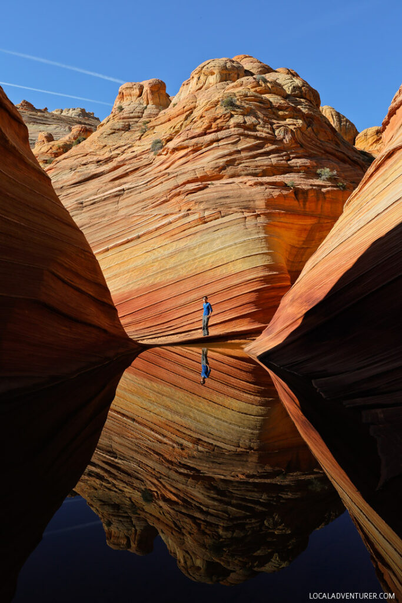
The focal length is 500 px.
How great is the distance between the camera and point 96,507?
260 centimetres

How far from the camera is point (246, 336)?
15125 millimetres

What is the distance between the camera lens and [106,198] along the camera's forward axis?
61.7 ft

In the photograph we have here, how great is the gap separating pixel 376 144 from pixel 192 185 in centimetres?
2568

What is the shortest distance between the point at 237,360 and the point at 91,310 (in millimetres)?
3050

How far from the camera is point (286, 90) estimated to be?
69.1ft

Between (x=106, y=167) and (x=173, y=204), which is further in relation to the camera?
(x=106, y=167)

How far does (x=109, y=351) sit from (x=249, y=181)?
29.7 feet

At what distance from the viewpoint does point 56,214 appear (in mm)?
9367

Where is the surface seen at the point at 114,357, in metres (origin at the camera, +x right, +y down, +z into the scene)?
(-1.85, 1.20, 10.58)

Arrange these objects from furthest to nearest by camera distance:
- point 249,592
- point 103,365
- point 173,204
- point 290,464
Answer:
point 173,204 > point 103,365 > point 290,464 > point 249,592

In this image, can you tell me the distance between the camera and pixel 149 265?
52.9 feet

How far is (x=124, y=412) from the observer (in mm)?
4883

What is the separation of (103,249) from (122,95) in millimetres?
12820

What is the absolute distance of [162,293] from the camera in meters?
15.5

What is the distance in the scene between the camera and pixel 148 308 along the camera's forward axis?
15.6 metres

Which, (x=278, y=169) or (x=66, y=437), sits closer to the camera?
(x=66, y=437)

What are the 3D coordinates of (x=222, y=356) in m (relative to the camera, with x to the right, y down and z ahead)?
(0.44, 1.15, 10.33)

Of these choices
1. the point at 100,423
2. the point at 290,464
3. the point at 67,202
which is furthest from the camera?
the point at 67,202

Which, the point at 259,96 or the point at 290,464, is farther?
the point at 259,96

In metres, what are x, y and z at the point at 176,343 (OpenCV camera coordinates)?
(-0.72, 1.26, 14.80)

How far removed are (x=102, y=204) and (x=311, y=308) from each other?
11.9 m

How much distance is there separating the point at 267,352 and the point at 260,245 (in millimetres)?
5756
